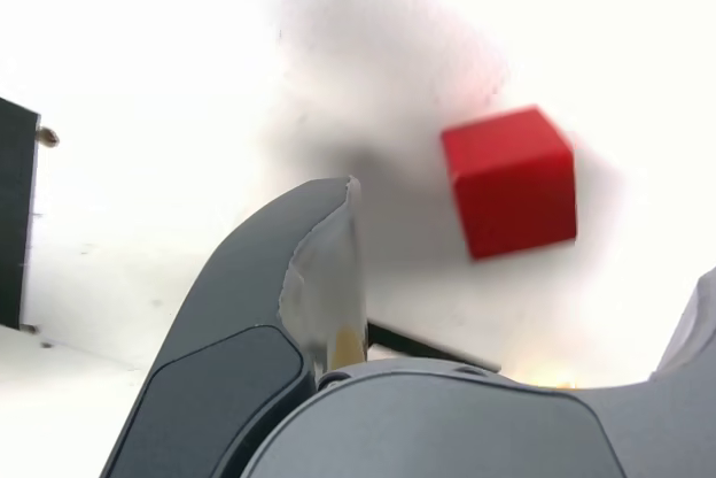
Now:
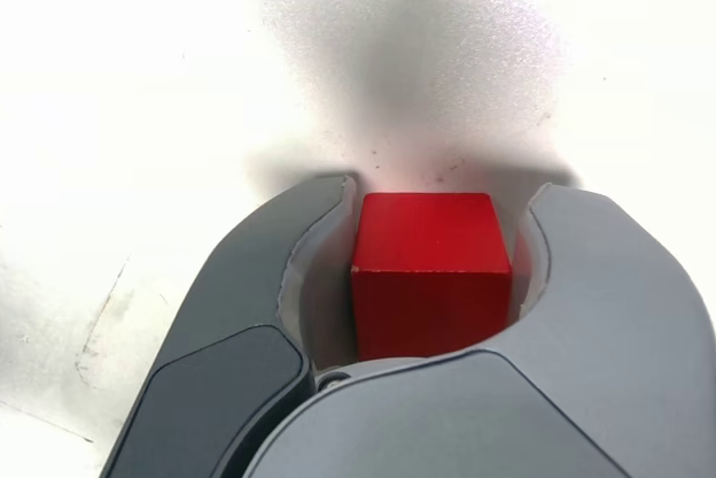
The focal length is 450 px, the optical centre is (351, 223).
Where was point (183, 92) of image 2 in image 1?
[279, 66]
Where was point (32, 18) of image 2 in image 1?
[161, 30]
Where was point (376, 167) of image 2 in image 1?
[436, 100]
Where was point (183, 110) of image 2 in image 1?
[279, 81]
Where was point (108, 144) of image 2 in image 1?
[221, 120]
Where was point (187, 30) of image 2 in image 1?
[280, 16]
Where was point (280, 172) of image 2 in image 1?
[360, 119]
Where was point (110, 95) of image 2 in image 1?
[222, 80]
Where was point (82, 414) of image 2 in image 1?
hidden
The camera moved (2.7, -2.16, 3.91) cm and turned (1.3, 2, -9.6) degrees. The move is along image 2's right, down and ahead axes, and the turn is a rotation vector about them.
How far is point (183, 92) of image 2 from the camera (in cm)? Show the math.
In image 1: (279, 66)
Lens distortion: small
With the camera's turn undone = (279, 66) rotated by (-1.3, -2, 9.6) degrees = (290, 65)
Disparity in x = 290 - 183 = 107 px
Pixels from centre = 290 - 351 = -61 px
Depth = (focal length · move right - pixels from centre · move ahead) / disparity = (450 · 2.7 - (-61) · 3.91) / 107 = (1215 - (-238.51)) / 107 = 1453.51 / 107 = 13.6 cm
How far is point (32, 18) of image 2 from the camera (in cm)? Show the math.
In image 1: (161, 30)
Lens distortion: small
With the camera's turn undone = (161, 30) rotated by (-1.3, -2, 9.6) degrees = (179, 9)
Disparity in x = 179 - 32 = 147 px
Pixels from centre = 179 - 351 = -172 px
Depth = (focal length · move right - pixels from centre · move ahead) / disparity = (450 · 2.7 - (-172) · 3.91) / 147 = (1215 - (-672.52)) / 147 = 1887.52 / 147 = 12.8 cm
